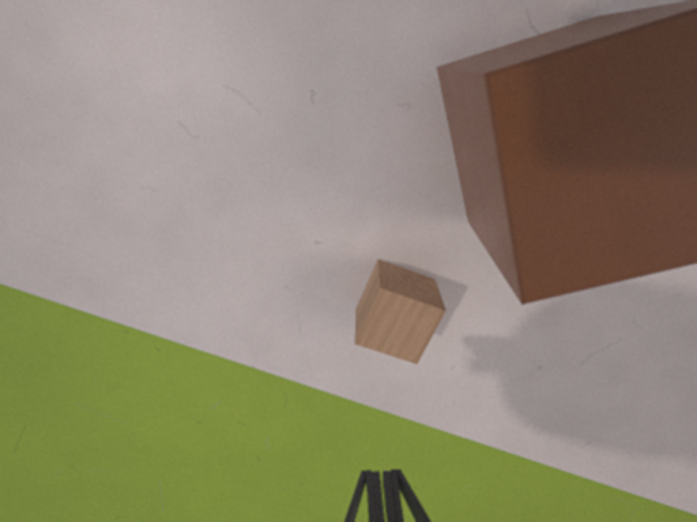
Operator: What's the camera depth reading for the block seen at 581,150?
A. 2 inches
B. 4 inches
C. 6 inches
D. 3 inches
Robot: B
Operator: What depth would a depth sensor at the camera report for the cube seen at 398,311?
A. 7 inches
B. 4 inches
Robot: A
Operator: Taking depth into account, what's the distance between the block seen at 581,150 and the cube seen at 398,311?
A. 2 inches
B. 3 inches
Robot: B
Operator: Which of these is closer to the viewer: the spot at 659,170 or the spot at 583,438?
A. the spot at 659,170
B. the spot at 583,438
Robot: A
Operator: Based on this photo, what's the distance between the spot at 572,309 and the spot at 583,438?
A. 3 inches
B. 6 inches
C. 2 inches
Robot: A
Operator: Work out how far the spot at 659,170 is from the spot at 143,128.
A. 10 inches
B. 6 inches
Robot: B
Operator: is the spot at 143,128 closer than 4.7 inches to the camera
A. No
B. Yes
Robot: A
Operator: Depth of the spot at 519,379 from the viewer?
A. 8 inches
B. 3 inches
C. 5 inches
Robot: A
